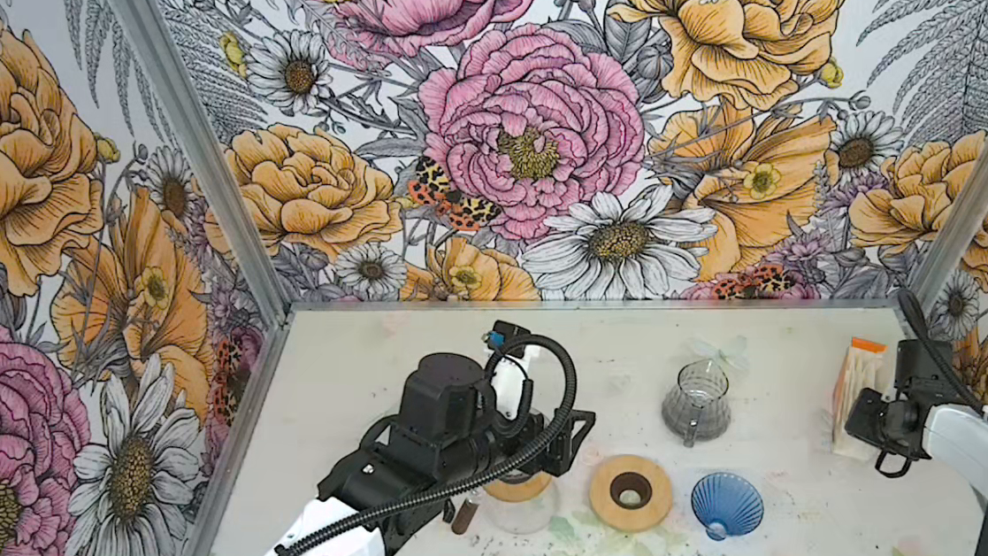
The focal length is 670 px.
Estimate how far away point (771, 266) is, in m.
1.227
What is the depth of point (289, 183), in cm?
107.9
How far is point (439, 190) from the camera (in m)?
1.095
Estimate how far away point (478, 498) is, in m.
0.878
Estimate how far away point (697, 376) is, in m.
1.064
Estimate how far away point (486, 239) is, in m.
1.170
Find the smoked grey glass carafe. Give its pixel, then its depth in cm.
(697, 412), 99.2 cm
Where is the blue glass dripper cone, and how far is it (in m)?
(724, 505), 0.938 m
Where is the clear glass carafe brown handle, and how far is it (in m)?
(532, 515), 0.972 m
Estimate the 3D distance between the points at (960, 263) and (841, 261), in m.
0.191
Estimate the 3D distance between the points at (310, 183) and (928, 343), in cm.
92.8
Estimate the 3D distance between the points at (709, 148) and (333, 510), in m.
0.792
